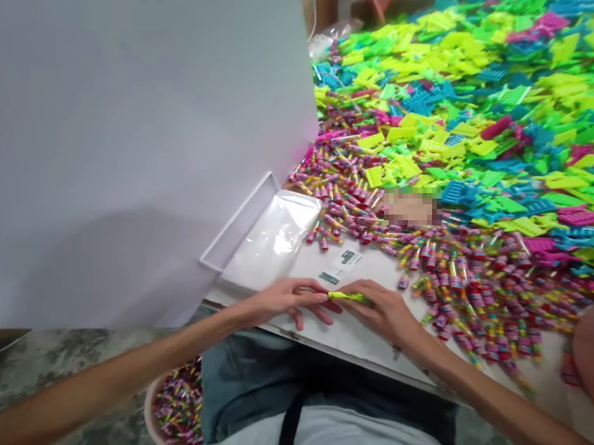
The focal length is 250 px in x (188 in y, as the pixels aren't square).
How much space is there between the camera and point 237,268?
42.0 cm

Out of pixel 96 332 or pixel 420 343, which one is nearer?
pixel 420 343

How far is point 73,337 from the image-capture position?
92.0 centimetres

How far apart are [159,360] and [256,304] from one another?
0.13 metres

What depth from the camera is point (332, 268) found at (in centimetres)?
42.8

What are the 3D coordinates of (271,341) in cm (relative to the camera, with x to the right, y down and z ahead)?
(-4.8, 29.9, 44.7)

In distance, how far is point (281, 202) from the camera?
1.579 ft

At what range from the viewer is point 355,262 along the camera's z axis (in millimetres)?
430

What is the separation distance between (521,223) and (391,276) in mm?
245

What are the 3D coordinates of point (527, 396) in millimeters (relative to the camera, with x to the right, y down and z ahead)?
(292, 294, 295)

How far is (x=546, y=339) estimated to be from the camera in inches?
12.94

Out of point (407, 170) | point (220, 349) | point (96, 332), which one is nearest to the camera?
point (220, 349)

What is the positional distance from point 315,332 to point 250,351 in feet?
0.51

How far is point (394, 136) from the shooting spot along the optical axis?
533 millimetres

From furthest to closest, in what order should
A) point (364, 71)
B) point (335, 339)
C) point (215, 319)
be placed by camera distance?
point (364, 71) → point (335, 339) → point (215, 319)

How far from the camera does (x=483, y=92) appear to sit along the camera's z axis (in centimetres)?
60.8

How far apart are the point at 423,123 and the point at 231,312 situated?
1.934 feet

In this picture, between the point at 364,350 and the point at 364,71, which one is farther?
the point at 364,71

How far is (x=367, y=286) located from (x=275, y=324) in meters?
0.17

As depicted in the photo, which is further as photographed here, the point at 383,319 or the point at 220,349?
the point at 220,349

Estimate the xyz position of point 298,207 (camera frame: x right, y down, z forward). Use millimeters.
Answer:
(2, -36, 476)

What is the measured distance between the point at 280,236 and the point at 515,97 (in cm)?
59.2

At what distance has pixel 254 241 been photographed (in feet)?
1.43
